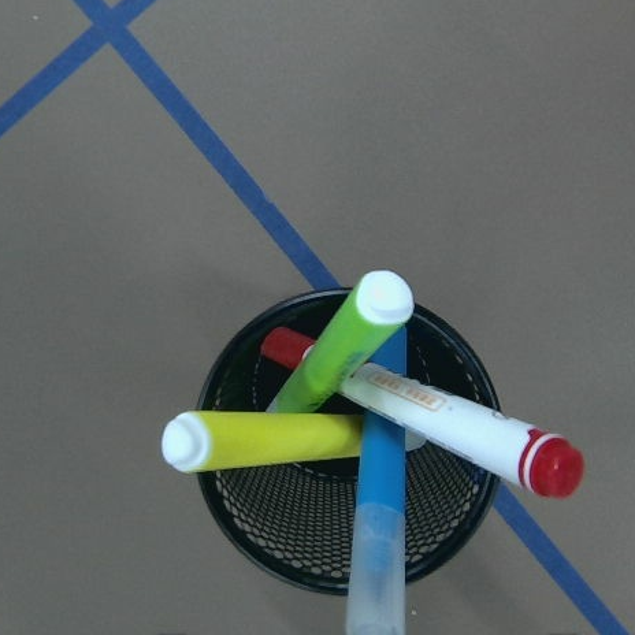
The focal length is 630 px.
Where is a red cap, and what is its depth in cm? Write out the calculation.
Location: (557, 464)
Endpoints: (545, 495), (568, 442)
Size in the image = sqrt((568 - 545)^2 + (495 - 442)^2) = 58 px
Real size: about 1.4 cm
Distance = focal length * real size / size in the image = 630 * 1.4 / 58 = 15.2 cm
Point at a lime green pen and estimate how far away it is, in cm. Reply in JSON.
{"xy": [378, 305], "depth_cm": 16.0}
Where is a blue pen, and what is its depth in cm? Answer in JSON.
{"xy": [374, 604], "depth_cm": 15.0}
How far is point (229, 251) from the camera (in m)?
0.278
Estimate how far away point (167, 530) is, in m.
0.282
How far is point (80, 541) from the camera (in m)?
0.283
